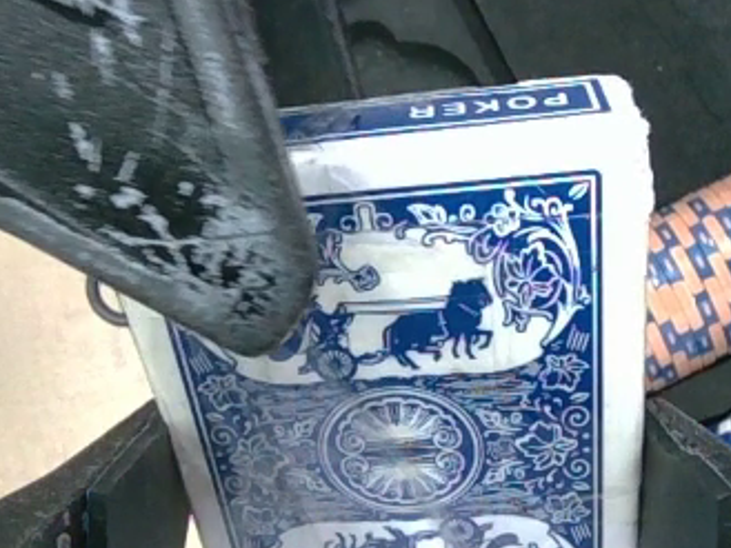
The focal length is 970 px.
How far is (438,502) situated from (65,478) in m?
0.049

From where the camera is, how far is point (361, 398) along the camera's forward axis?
0.123 meters

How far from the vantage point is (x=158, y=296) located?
0.096 metres

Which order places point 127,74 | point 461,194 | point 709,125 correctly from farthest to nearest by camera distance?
point 709,125
point 461,194
point 127,74

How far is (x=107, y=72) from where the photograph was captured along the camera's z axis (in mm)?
87

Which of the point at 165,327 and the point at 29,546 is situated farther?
the point at 165,327

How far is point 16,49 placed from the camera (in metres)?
0.087

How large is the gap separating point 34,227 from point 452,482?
2.52 inches

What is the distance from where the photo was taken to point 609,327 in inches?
4.55

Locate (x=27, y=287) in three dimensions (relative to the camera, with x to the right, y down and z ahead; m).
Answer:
(-0.116, 0.005, 0.340)

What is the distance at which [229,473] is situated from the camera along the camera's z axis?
0.131m

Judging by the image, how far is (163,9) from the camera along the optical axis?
0.275 feet

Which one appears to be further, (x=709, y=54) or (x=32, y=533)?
(x=709, y=54)

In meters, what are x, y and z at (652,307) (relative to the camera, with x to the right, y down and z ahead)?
(0.066, 0.008, 0.217)

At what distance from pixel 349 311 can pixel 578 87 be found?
3.8cm

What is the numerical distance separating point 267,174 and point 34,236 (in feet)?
0.077

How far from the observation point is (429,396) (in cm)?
12.2

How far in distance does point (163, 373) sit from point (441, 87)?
172 mm

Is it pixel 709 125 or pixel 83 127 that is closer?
pixel 83 127

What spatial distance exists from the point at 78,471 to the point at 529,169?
6.2 cm

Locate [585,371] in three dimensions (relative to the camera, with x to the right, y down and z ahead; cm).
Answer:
(2.7, 1.2, 11.8)

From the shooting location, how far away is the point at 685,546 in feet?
0.356

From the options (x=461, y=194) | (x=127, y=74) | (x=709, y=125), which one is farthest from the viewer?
(x=709, y=125)
